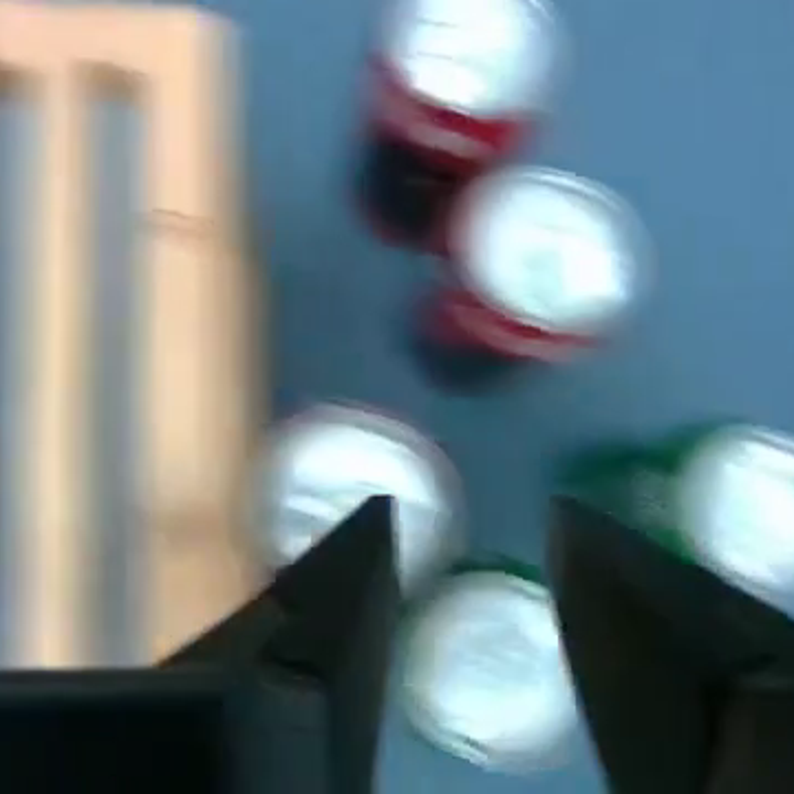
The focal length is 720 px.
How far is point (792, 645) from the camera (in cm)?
6.2
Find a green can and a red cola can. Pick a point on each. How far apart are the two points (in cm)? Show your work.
Green can: pixel (735, 492), depth ~ 22.6 cm
Red cola can: pixel (548, 279), depth ~ 22.9 cm
Difference in the image plane ~ 9.0 cm
Depth difference = 22.9 - 22.6 = 0.3 cm
Straight-line distance = sqrt(difference in the image plane**2 + depth difference**2) = sqrt(9.0**2 + 0.3**2) = 9.0 cm
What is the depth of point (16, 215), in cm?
16.0
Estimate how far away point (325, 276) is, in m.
0.34
